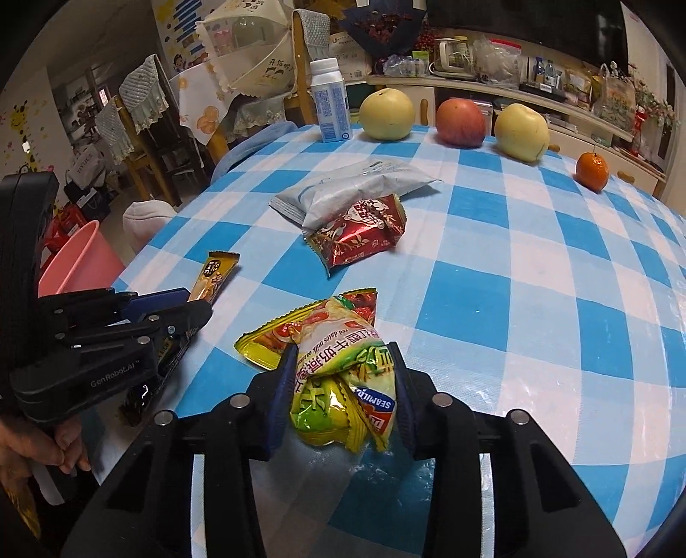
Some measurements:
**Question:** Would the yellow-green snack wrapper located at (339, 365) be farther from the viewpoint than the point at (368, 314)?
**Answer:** No

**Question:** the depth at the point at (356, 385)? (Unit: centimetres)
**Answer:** Approx. 9.2 cm

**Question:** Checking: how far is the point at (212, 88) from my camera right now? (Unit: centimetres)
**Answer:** Approx. 88.5 cm

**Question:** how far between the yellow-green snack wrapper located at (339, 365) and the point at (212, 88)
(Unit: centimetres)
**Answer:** Approx. 140.5 cm

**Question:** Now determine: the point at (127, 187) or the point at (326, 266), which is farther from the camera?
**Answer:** The point at (127, 187)

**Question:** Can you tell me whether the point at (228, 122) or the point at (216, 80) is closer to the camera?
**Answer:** The point at (216, 80)

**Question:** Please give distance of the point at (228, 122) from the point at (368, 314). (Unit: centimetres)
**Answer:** Approx. 155.3 cm

